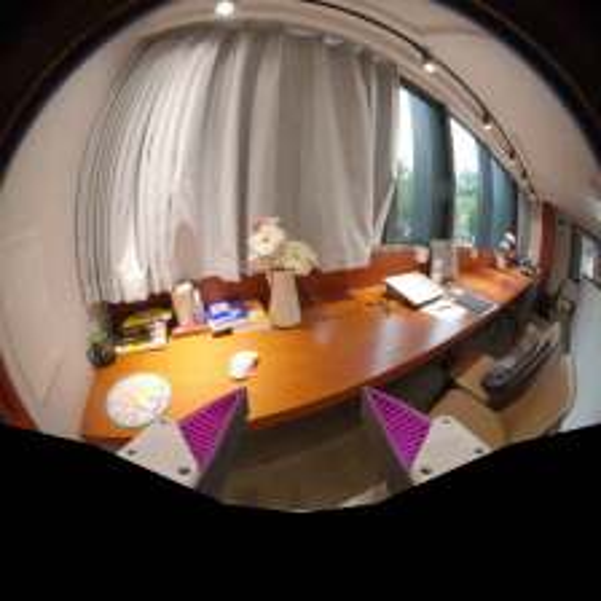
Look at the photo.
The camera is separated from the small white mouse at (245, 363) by 0.62 meters.
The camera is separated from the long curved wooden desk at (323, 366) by 0.67 meters.
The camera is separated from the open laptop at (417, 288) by 1.12 meters.
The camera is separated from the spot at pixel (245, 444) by 1.15 meters.
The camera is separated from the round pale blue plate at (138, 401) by 0.47 meters.
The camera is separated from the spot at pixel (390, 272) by 1.33 meters.
